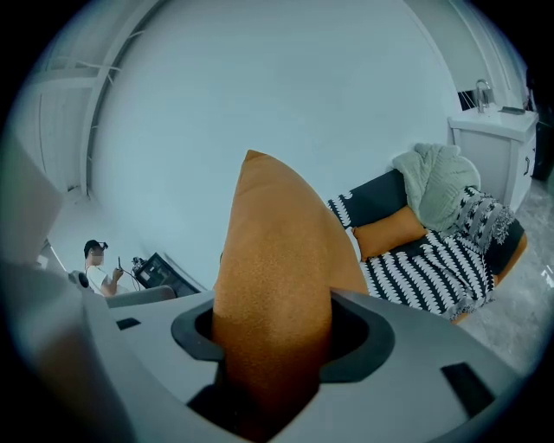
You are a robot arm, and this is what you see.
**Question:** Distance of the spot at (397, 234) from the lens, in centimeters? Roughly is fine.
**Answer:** 51 centimeters.

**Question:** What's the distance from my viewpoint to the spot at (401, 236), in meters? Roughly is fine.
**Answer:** 0.50 meters.

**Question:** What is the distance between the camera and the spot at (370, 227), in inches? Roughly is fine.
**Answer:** 24 inches.

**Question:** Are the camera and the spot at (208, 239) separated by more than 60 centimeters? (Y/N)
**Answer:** Y.

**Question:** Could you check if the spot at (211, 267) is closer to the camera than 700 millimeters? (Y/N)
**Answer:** N.

